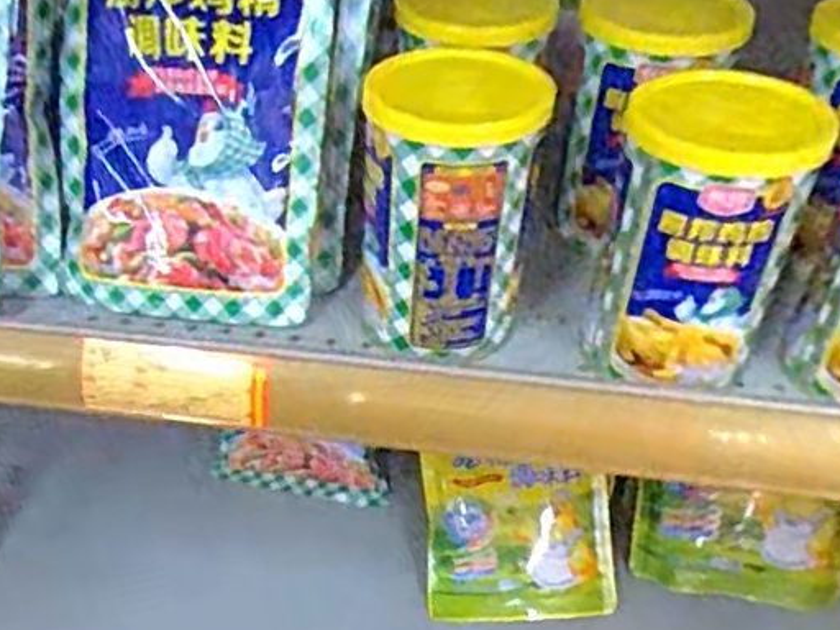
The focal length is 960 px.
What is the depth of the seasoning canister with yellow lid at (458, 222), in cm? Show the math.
Edge pixels: (460, 49), (456, 359)
True span ~ 13.5 cm
Span in pixels = sqrt((460 - 456)**2 + (359 - 49)**2) = 310 px
Distance = focal length * true span / span in pixels = 960 * 13.5 / 310 = 41.8 cm
